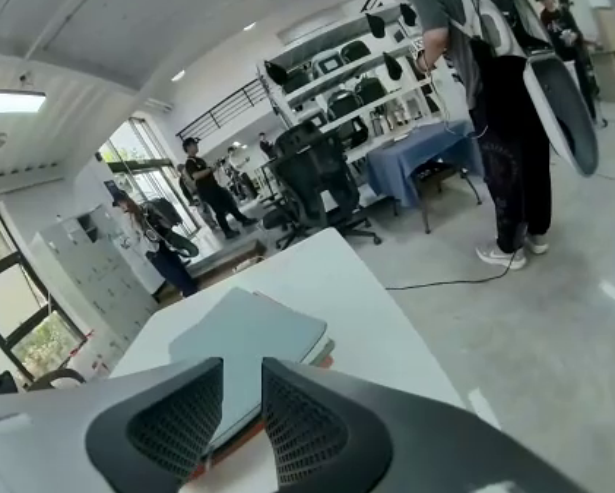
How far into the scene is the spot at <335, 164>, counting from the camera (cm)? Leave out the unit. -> 156.5
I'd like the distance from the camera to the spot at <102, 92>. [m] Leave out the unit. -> 1.605
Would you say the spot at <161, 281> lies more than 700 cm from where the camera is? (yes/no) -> no
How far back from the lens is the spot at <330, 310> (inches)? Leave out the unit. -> 13.6
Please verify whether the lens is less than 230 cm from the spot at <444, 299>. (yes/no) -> yes
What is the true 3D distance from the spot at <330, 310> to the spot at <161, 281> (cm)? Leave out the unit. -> 368.8
